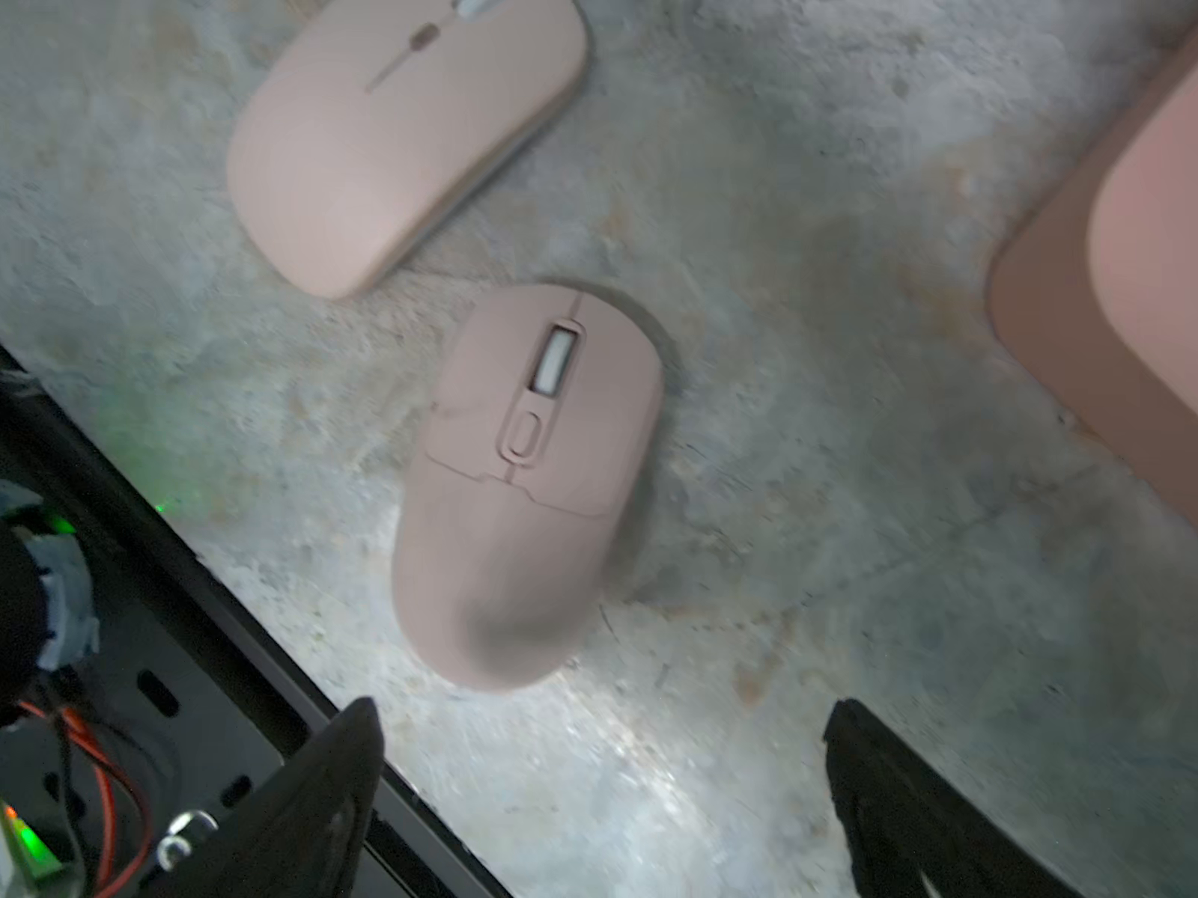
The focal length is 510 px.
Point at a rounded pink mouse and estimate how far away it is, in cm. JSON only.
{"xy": [528, 482], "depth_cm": 12.3}
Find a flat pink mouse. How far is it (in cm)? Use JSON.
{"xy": [404, 132], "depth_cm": 13.5}
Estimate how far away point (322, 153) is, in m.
0.137
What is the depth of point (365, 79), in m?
0.135
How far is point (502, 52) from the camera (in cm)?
13.7
